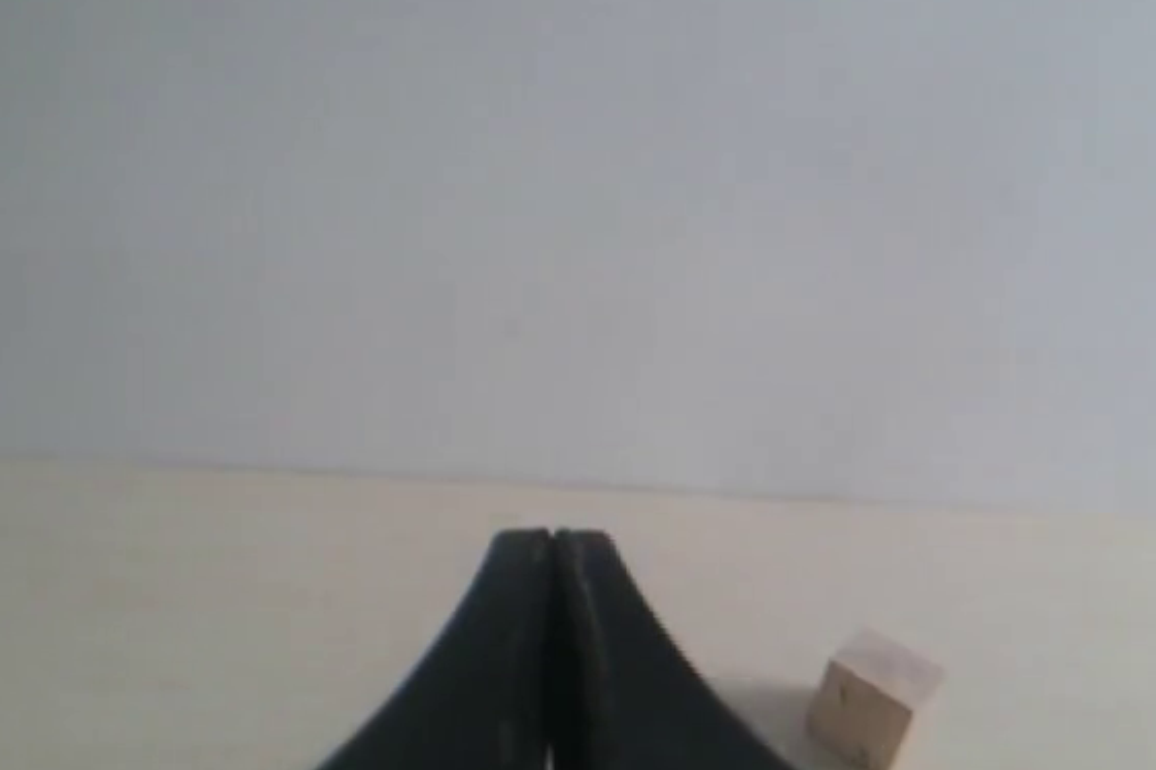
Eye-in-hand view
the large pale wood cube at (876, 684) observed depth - 20.8 in
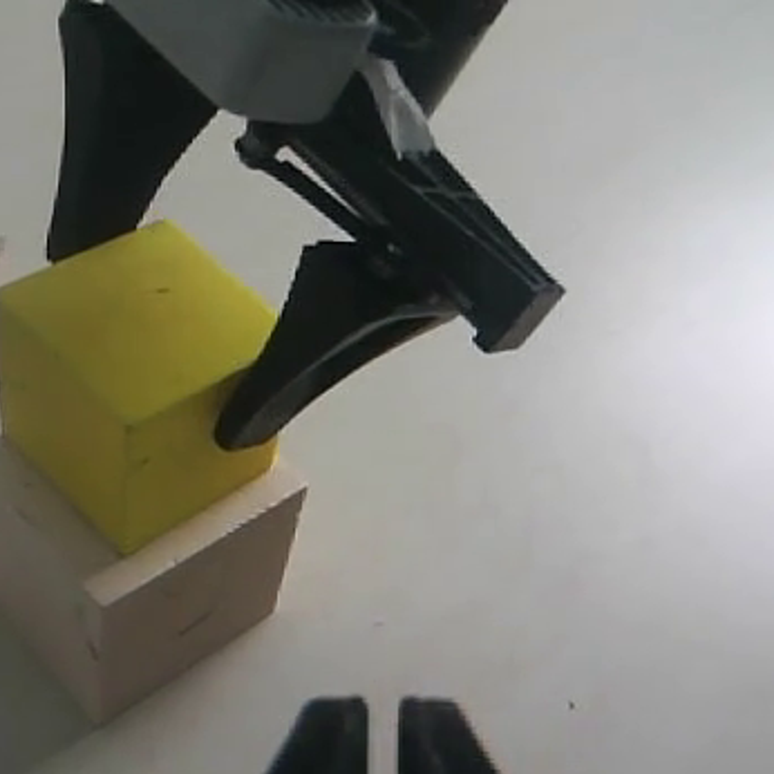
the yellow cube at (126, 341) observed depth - 11.6 in
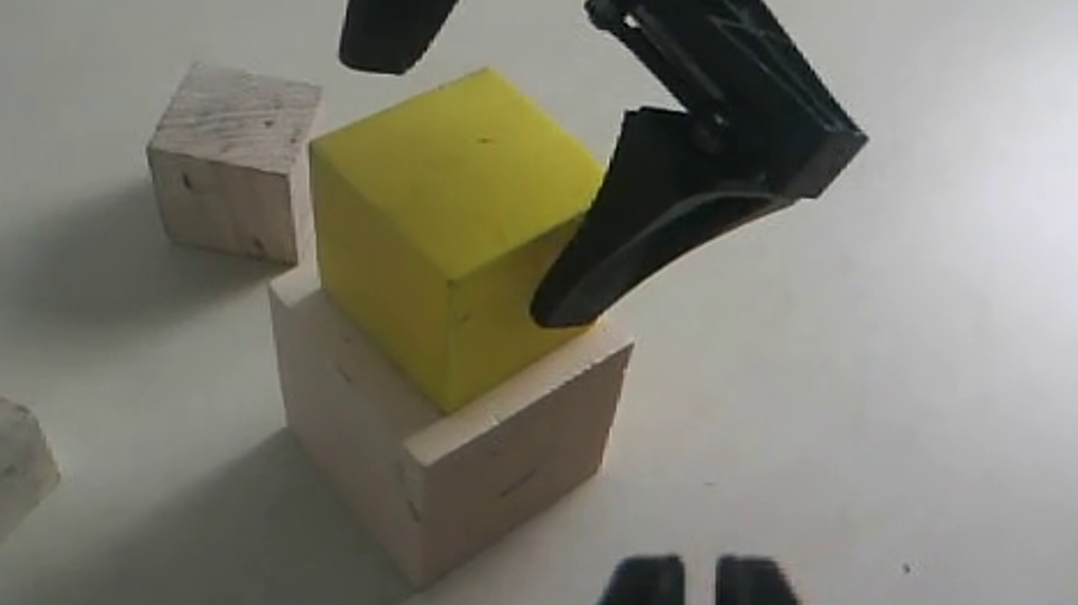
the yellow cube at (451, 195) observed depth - 11.6 in
